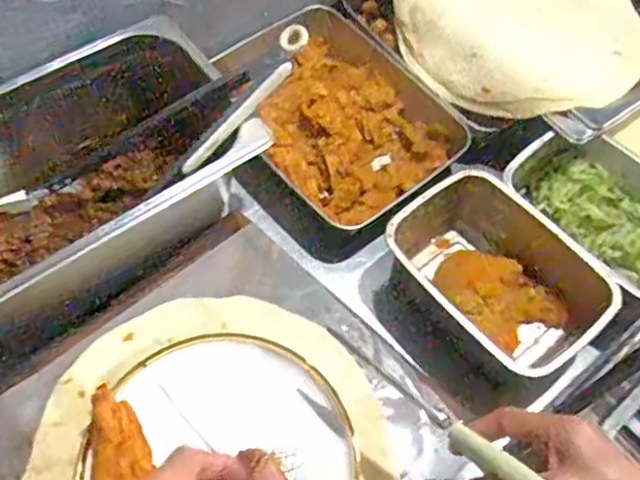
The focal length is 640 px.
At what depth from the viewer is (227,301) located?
1.823ft

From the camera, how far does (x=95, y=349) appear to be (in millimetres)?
526

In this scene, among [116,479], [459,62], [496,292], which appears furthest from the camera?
[459,62]

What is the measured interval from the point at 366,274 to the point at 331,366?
0.127m

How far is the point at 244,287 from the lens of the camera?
575mm

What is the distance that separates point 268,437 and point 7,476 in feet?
0.681

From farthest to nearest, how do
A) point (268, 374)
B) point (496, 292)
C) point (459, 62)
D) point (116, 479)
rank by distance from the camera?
1. point (459, 62)
2. point (496, 292)
3. point (268, 374)
4. point (116, 479)

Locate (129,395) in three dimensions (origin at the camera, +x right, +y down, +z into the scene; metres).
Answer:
(-0.151, 0.123, 0.505)

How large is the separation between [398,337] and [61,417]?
30.6 cm

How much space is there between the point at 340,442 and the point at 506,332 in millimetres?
190

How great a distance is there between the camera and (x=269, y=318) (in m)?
0.546

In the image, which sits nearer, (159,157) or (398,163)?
(159,157)

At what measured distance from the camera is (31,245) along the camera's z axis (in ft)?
1.925

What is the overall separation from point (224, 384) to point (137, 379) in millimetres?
69

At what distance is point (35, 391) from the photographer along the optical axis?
53.1 cm

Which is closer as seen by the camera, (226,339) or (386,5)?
(226,339)

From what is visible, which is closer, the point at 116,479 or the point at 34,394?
the point at 116,479

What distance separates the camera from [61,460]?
0.489 metres

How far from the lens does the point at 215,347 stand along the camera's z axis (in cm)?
53.4

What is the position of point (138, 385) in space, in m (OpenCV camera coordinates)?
(-0.145, 0.117, 0.512)

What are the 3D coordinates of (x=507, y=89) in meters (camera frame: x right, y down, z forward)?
(0.192, -0.155, 0.666)

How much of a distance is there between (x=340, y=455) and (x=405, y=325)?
6.80 inches

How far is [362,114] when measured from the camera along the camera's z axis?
27.88 inches
